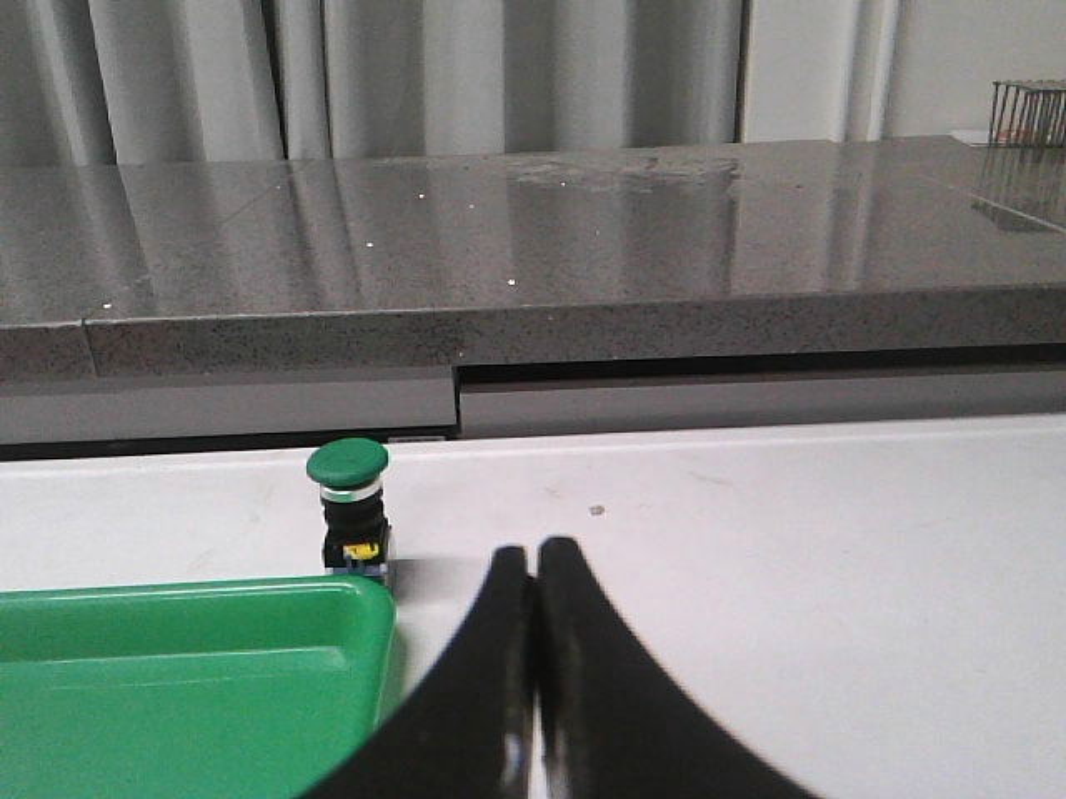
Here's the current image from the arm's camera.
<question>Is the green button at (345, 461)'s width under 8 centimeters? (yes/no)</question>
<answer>yes</answer>
